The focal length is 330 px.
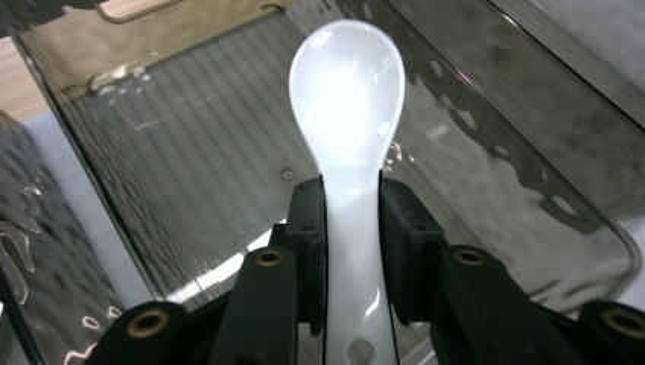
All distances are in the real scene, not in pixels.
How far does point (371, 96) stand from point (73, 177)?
189 millimetres

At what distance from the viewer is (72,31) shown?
0.180 m

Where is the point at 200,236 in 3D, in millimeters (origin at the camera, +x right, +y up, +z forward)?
(-68, -30, 184)

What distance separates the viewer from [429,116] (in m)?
0.181

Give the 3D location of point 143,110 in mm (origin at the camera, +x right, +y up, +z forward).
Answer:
(-114, 47, 210)

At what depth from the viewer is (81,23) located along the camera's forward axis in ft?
0.594

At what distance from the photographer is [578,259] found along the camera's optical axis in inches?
5.67

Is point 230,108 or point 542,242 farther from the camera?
point 230,108

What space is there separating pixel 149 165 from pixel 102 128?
0.122 ft

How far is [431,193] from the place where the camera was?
20.8 cm

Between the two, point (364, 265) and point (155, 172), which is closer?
point (364, 265)

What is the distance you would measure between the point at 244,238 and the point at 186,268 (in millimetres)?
34

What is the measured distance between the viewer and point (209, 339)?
0.206 ft

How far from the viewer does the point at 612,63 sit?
0.267 metres

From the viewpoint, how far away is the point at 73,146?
0.119m

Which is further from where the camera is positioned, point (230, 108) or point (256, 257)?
point (230, 108)

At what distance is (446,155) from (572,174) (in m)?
0.074

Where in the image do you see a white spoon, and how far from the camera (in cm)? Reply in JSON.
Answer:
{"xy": [349, 98], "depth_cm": 8.7}
